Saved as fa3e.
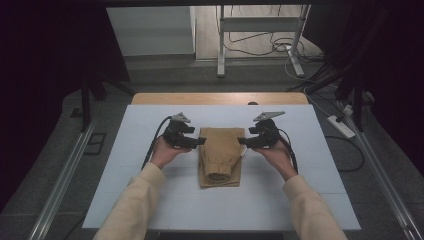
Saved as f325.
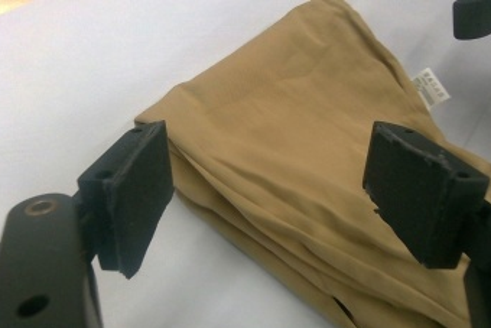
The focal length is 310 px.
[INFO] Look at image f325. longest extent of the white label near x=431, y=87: 2.7 centimeters
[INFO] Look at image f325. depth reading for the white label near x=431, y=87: 21.4 centimeters
